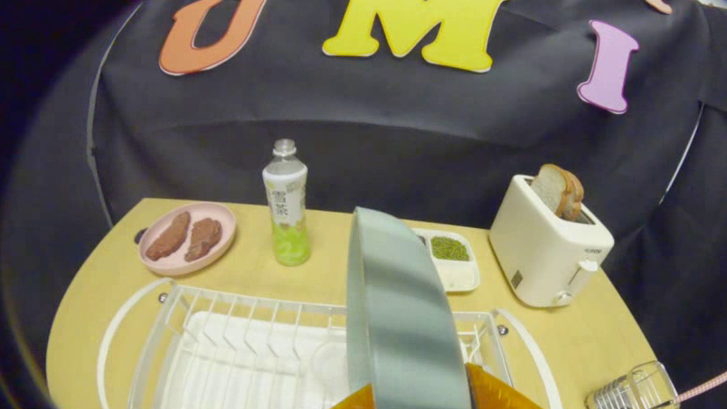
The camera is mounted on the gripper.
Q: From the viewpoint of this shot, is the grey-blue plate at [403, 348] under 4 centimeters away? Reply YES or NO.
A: NO
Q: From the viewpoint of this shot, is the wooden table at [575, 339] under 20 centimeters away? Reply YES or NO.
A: NO
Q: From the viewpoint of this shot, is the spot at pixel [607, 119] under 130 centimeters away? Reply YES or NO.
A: YES
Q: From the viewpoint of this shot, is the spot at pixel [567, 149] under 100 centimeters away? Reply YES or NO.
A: YES
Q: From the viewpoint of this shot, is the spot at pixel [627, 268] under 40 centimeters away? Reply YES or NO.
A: NO
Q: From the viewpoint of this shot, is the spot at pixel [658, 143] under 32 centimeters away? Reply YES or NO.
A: NO
